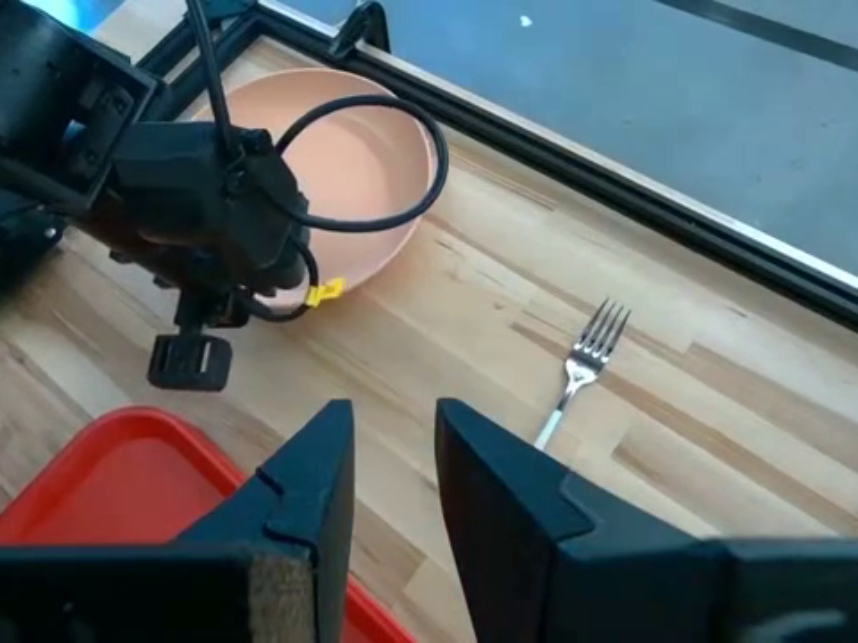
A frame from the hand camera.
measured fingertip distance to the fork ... 383 millimeters
